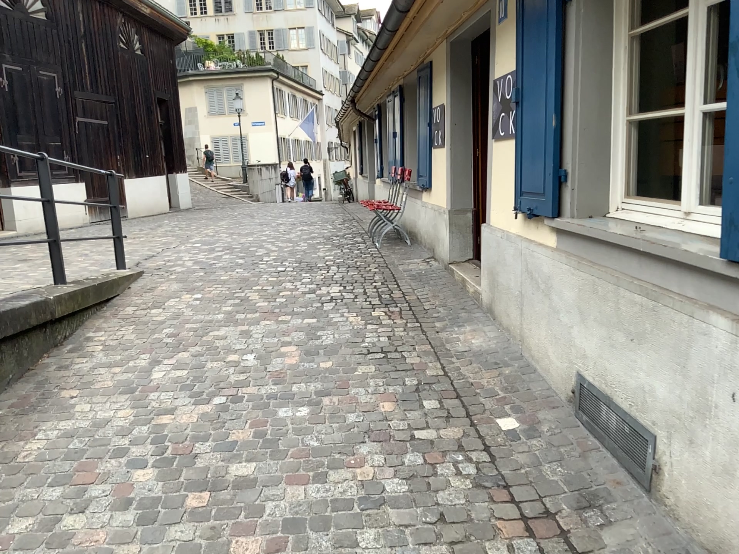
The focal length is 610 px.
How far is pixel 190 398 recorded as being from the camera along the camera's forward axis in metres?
3.30

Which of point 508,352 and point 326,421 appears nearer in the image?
point 326,421

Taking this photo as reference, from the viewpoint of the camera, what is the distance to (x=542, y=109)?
309 centimetres

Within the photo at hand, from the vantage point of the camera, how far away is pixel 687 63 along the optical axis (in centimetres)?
231

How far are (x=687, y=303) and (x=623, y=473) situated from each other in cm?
82

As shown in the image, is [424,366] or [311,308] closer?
[424,366]

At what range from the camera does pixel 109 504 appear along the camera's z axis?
7.81ft

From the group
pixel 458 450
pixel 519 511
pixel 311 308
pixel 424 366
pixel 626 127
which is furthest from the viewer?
pixel 311 308

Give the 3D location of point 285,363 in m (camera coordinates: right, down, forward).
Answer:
(-0.47, 0.52, 3.73)

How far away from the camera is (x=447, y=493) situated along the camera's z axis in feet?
7.87

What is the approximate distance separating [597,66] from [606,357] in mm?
1350

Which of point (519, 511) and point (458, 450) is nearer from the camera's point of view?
point (519, 511)

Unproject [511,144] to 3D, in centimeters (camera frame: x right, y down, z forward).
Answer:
(88, -79, 365)

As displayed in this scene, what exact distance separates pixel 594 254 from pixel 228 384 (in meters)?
2.07

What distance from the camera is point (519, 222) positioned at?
3.48 m

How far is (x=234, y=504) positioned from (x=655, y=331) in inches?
66.0

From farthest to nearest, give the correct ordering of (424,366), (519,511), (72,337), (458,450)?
(72,337) → (424,366) → (458,450) → (519,511)

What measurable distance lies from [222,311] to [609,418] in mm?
3146

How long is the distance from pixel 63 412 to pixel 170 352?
2.91 feet

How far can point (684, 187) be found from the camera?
2.34 m

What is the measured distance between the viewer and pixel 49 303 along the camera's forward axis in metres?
4.23

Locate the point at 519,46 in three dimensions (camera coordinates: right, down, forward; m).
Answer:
(0.85, -1.26, 3.35)

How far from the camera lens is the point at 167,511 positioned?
2342 mm
